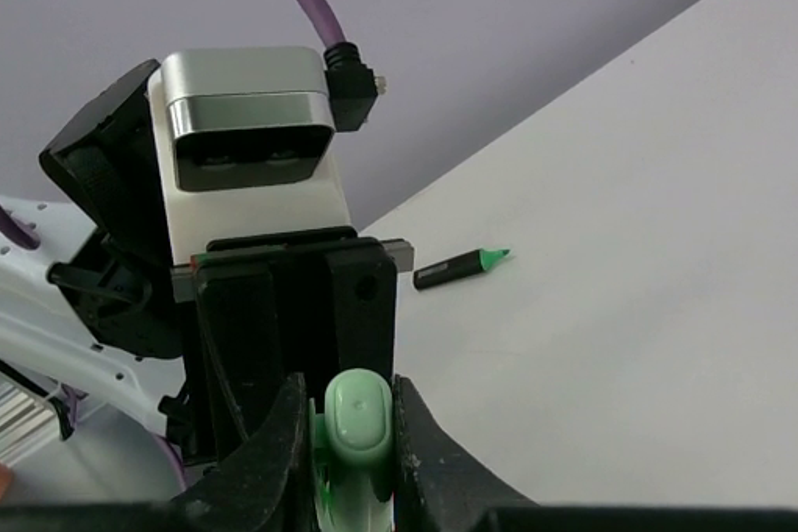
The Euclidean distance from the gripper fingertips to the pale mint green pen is 3.4 cm.
